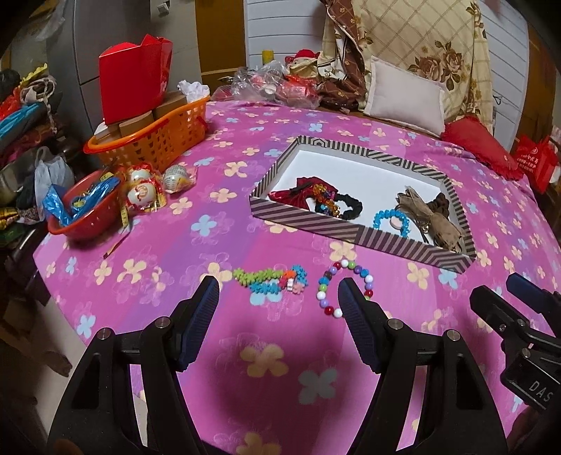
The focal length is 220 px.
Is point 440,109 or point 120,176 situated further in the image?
point 440,109

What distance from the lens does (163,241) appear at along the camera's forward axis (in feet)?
0.91

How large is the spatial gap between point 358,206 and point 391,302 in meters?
0.14

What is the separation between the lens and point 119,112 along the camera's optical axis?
0.967 ft

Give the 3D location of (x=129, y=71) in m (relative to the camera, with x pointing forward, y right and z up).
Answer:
(0.250, -0.277, 0.296)

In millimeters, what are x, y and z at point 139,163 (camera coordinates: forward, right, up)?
(342, -265, 126)

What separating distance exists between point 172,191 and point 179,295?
0.19m

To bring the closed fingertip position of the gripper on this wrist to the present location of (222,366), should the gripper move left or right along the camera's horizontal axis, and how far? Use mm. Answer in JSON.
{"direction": "left", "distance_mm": 51}

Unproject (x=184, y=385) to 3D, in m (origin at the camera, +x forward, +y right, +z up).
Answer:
(0.152, -0.088, -0.149)

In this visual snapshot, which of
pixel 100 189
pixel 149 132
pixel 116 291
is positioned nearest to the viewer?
pixel 116 291

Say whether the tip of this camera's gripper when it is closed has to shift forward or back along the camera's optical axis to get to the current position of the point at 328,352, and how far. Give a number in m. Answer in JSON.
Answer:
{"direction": "forward", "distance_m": 0.048}

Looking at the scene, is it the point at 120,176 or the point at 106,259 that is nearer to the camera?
the point at 106,259

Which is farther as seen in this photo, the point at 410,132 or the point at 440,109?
the point at 440,109

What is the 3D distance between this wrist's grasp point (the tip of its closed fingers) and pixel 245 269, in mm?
124

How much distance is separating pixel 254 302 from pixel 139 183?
290 mm

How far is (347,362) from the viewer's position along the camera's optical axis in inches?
6.68

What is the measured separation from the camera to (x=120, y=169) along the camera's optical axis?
316 millimetres

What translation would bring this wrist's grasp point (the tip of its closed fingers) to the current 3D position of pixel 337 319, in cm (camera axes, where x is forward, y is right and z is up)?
(7.2, 6.2, -5.7)

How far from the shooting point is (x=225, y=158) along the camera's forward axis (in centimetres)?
44.2

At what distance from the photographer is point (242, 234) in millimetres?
287

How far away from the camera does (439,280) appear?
0.728ft

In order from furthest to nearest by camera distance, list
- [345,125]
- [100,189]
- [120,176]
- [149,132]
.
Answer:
[345,125]
[149,132]
[120,176]
[100,189]

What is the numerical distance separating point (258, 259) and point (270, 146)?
31.3cm

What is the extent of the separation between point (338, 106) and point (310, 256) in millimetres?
831

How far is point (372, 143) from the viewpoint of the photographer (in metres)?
0.50

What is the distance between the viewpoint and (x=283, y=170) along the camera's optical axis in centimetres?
37.7

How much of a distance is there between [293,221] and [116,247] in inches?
10.87
